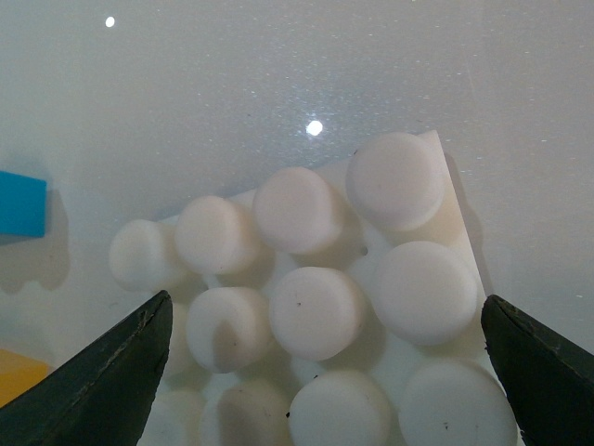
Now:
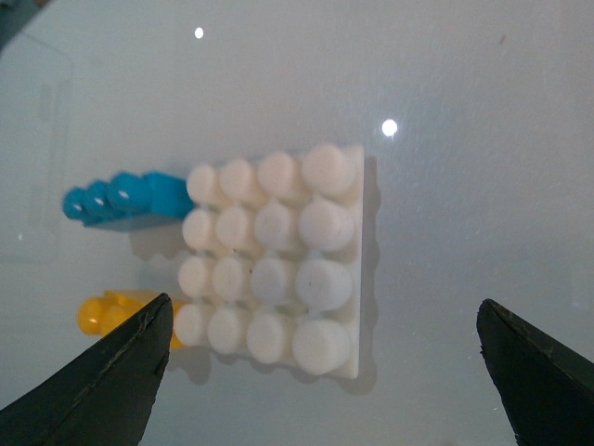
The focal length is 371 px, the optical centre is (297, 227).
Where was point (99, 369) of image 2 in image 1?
on the gripper
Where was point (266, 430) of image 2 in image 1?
out of view
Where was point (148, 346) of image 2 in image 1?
on the gripper
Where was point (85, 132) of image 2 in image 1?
out of view
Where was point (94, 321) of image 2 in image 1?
out of view
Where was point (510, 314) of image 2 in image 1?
on the gripper
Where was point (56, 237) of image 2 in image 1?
out of view
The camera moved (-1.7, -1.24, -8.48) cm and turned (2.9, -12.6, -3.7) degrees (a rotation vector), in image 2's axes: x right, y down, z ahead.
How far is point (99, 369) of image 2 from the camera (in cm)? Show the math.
Same point in image 1: it moves with the camera, so can't triangulate
Depth by eye ~ 7.0 cm
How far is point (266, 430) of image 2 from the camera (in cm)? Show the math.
Same point in image 1: out of view, so can't triangulate
Depth by eye ~ 22.5 cm
